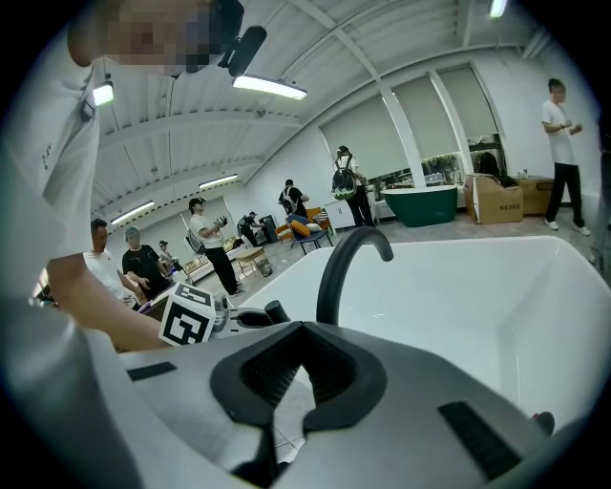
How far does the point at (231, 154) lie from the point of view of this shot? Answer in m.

2.948

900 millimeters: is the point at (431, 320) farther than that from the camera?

No.

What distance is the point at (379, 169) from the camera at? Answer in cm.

251.1

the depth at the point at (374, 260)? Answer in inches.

29.5

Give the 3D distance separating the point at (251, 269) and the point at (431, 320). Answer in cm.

311.5

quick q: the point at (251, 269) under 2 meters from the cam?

No.

